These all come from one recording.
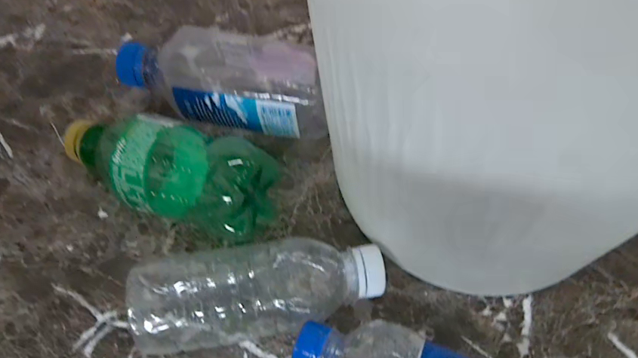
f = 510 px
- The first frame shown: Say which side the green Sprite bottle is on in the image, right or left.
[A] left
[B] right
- A
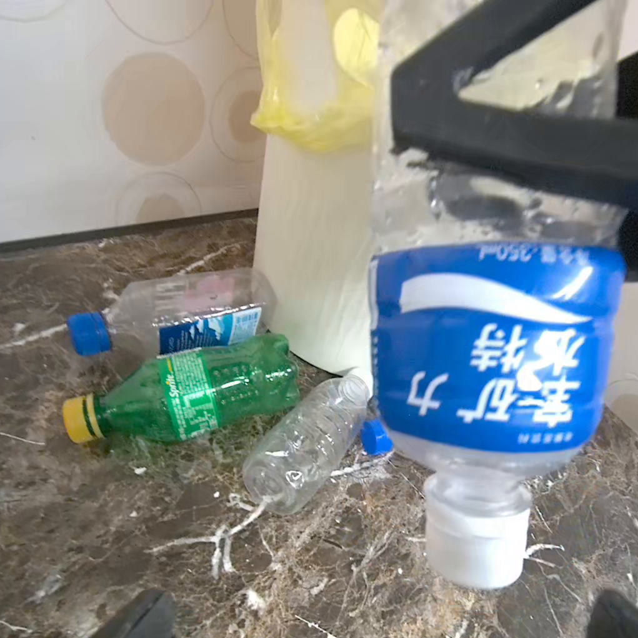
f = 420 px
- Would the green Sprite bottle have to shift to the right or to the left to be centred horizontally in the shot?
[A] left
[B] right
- B
